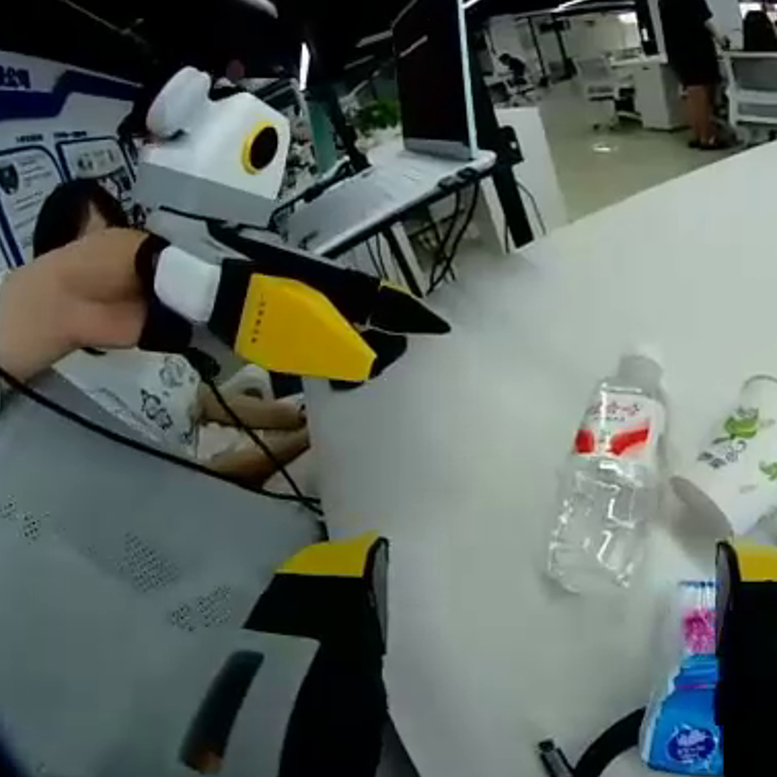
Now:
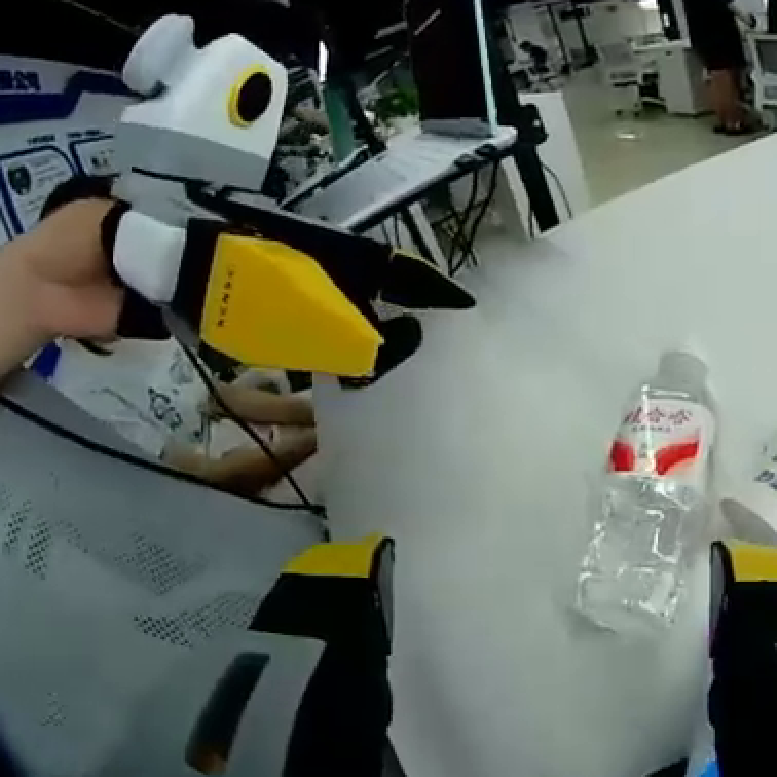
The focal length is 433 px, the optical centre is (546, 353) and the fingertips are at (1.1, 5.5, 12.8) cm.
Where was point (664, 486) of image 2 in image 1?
[622, 467]
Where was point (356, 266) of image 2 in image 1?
[352, 295]
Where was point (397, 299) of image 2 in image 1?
[386, 324]
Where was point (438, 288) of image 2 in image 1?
[422, 316]
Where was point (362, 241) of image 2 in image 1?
[358, 275]
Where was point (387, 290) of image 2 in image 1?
[376, 314]
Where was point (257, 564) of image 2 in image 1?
[255, 554]
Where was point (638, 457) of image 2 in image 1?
[597, 441]
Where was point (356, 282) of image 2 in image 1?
[353, 308]
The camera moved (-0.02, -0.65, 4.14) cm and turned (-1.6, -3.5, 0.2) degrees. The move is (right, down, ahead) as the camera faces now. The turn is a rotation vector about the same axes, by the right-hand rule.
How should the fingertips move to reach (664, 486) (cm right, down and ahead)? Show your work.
Match in image 1: (622, 467)
Lens distortion: too large to triangulate
Depth by eye ≈ 18.5 cm
Right of the camera ≈ 5.3 cm
Down from the camera ≈ 6.0 cm
From the fingertips = (right, down, depth) − fingertips = (5.3, 6.0, 18.5) − (1.1, 5.5, 12.8) = (4.2, 0.5, 5.7) cm
If I closed now, would that point be between the fingertips? no
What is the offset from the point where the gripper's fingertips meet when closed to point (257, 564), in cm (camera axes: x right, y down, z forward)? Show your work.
Match in image 1: (255, 554)
Lens distortion: too large to triangulate
Depth by eye ≈ 21.7 cm
Right of the camera ≈ -19.4 cm
Down from the camera ≈ 14.2 cm
From the fingertips = (right, down, depth) − fingertips = (-19.4, 14.2, 21.7) − (1.1, 5.5, 12.8) = (-20.5, 8.7, 8.9) cm
If I closed now, would that point be between the fingertips? no
